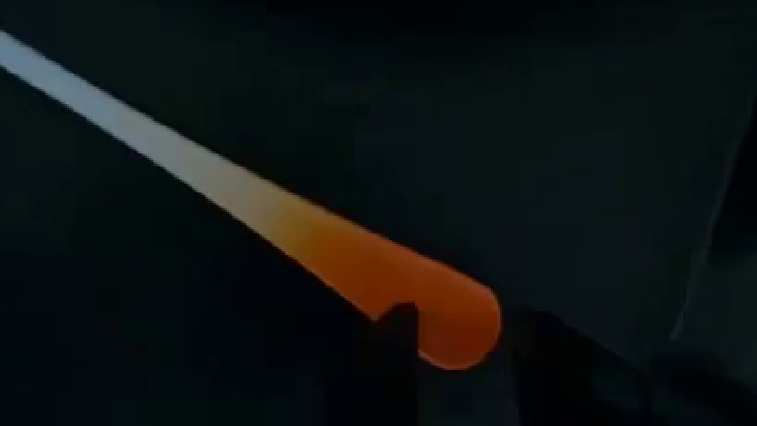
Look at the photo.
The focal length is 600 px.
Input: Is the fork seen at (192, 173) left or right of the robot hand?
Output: left
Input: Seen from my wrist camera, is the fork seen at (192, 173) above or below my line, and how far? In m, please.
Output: up: 0.030
